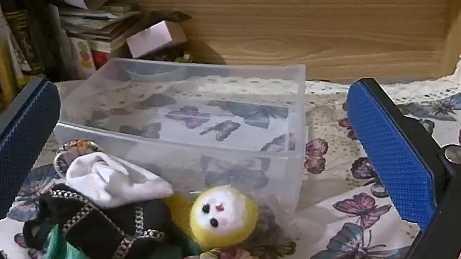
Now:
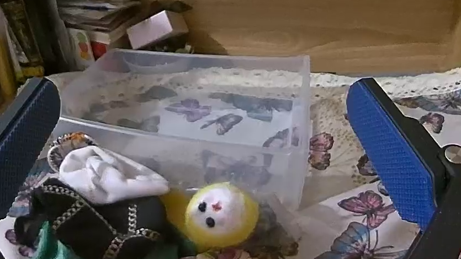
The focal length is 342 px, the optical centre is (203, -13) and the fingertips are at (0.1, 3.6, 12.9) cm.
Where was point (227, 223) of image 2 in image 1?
[230, 223]
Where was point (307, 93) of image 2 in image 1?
[302, 101]
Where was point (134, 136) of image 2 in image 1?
[135, 142]
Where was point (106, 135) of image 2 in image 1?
[108, 141]
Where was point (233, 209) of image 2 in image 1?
[235, 210]
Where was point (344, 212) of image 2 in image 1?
[339, 214]
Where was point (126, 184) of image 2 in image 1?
[132, 189]
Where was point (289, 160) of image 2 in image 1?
[286, 164]
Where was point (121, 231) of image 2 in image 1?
[128, 232]
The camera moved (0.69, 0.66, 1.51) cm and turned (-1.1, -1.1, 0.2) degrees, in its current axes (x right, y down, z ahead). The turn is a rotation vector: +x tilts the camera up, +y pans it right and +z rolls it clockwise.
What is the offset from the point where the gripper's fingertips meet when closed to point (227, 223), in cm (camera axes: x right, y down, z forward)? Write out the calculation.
Match in image 1: (230, 223)
Lens distortion: significant, but it mostly cancels in the depth
Without the rotation = (230, 223) rotated by (1.1, 1.1, -0.2) degrees = (237, 214)
Disparity in x = 237 - 227 = 10 px
Pixels from centre = 237 - 203 = 34 px
Depth = (focal length · move right - pixels from centre · move ahead) / disparity = (342 · 0.69 - 34 · 1.51) / 10 = (235.98 - 51.34) / 10 = 184.64 / 10 = 18.5 cm
Right of the camera ≈ 1.6 cm
Down from the camera ≈ 15.5 cm
From the fingertips = (right, down, depth) - fingertips = (1.6, 15.5, 18.5) - (0.1, 3.6, 12.9) = (1.5, 11.9, 5.6) cm
Is that point where the fingertips would close? no
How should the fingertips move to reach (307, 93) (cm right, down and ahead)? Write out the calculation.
Match in image 1: (302, 101)
Lens distortion: too large to triangulate
Estimated depth ≈ 30.8 cm
Right of the camera ≈ 10.0 cm
Down from the camera ≈ 10.3 cm
From the fingertips = (right, down, depth) - fingertips = (10.0, 10.3, 30.8) - (0.1, 3.6, 12.9) = (9.9, 6.7, 17.9) cm
Is that point where the fingertips would close? no
